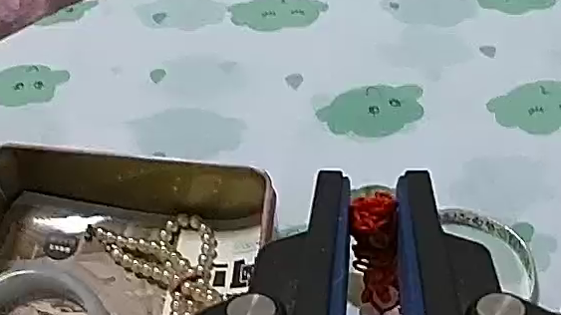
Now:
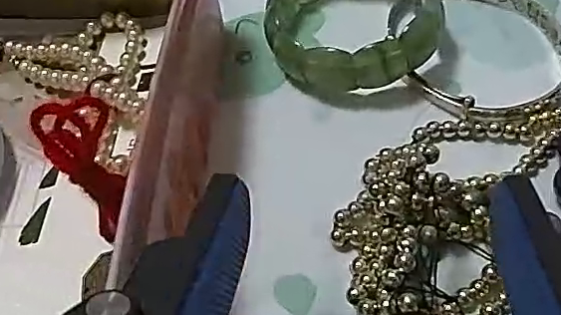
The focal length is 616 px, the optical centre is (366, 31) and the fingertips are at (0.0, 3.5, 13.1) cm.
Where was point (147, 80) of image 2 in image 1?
[221, 277]
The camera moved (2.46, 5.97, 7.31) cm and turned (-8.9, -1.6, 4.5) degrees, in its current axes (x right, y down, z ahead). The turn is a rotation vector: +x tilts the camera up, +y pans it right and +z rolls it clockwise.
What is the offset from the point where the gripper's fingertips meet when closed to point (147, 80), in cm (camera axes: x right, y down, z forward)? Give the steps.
Same point in image 1: (221, 277)
Lens distortion: large, but it mostly cancels out here
Corrected for the turn = (221, 277) rotated by (8.9, 1.6, -4.5) degrees = (261, 180)
Parallax in x = 261 - 147 = 114 px
Pixels from centre = 261 - 366 = -105 px
Depth = (focal length * move right - pixels from centre * move ahead) / parallax = (616 * 2.46 - (-105) * 7.31) / 114 = (1515.36 - (-767.55)) / 114 = 2282.91 / 114 = 20.0 cm
Right of the camera: about -7.5 cm
Down from the camera: about 1.7 cm
From the fingertips = (right, down, depth) - fingertips = (-7.5, 1.7, 20.0) - (0.0, 3.5, 13.1) = (-7.5, -1.8, 6.9) cm
Between the fingers? no
